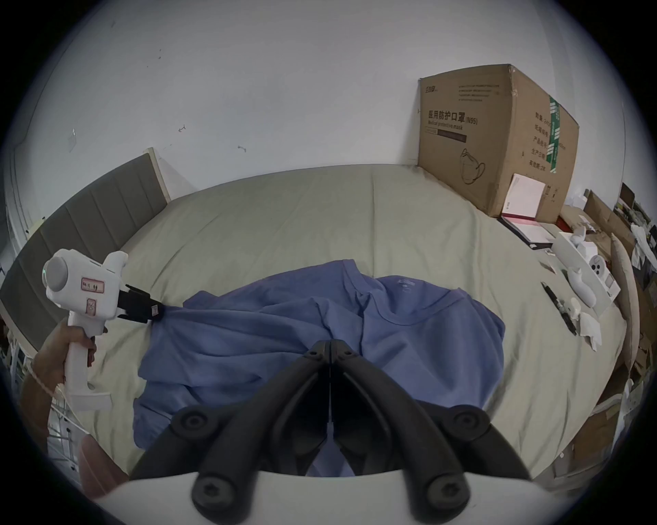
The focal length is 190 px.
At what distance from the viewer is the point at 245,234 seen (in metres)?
0.45

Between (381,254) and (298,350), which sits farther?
(381,254)

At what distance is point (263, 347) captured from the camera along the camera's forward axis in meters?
0.21

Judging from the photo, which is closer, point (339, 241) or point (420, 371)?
point (420, 371)

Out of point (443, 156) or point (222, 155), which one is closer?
point (443, 156)

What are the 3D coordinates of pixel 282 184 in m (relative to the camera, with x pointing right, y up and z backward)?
(-0.184, 0.312, -0.724)

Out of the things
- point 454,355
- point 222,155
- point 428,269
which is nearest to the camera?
point 454,355

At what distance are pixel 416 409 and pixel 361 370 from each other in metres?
0.03

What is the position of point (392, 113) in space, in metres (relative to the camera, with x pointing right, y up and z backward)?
(0.320, 0.744, -0.748)

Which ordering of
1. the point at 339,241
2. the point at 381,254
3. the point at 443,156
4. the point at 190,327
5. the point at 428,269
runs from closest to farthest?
1. the point at 190,327
2. the point at 428,269
3. the point at 381,254
4. the point at 339,241
5. the point at 443,156

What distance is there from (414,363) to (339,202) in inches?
18.06

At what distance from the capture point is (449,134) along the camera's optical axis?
57.0 centimetres

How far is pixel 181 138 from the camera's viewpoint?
721 millimetres

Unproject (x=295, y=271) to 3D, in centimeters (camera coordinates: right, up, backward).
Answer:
(-5.3, -1.5, -30.6)

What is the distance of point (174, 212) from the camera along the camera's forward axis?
2.326 ft

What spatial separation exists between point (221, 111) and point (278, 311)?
104.1 centimetres

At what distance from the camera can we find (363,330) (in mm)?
219

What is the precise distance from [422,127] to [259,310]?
107.5 centimetres

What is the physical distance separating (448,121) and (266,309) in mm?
899

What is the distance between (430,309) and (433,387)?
4.16 inches

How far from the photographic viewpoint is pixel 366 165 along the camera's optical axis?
870 millimetres

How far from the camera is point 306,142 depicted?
2.760ft

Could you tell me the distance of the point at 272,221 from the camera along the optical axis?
0.48 meters
